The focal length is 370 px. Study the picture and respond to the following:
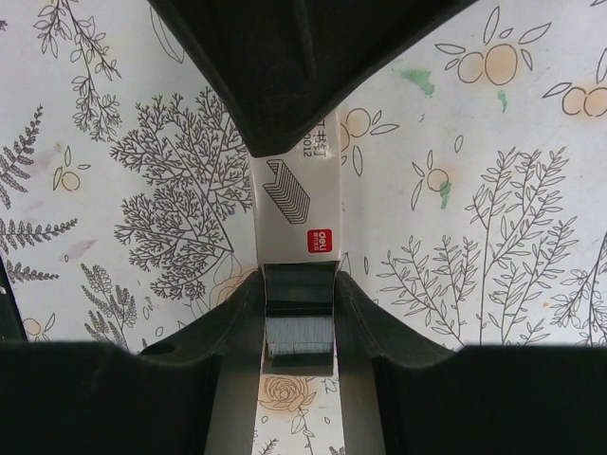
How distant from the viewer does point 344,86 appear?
0.092 m

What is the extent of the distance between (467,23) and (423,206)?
0.063 metres

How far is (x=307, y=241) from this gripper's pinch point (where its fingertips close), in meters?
0.024

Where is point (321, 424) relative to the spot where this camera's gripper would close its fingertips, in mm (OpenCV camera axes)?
(10, 73, 28)

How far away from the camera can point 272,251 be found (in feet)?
0.435

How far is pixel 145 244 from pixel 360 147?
3.67 inches

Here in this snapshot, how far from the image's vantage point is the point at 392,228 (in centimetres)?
14.4

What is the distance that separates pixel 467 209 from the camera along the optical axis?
0.462 feet

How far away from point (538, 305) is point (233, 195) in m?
0.132

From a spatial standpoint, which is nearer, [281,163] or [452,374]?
[452,374]

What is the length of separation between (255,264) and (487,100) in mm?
104

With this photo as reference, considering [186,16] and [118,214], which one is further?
[118,214]

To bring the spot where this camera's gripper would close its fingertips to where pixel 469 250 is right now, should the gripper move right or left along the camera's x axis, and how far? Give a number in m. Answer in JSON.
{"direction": "right", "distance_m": 0.066}

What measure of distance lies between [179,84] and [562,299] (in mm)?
171

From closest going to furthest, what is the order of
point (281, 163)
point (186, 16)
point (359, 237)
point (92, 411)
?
point (92, 411), point (186, 16), point (281, 163), point (359, 237)

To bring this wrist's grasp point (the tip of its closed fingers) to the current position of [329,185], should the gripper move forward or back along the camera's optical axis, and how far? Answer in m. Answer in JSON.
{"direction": "back", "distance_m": 0.024}

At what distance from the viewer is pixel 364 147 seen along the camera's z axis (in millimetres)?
135

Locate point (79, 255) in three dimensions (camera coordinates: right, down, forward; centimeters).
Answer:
(-9.3, 1.0, 15.3)

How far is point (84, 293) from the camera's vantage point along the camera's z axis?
6.25 inches

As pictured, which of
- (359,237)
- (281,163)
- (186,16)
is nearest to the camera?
(186,16)

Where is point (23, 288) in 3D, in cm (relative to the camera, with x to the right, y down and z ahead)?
(-12.1, 2.5, 15.9)

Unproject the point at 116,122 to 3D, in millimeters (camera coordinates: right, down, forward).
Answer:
(-69, -40, 135)

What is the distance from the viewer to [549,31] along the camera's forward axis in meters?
0.121

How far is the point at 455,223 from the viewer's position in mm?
143

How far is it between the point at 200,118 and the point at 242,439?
0.104 m

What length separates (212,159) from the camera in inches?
5.45

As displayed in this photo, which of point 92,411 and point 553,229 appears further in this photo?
point 553,229
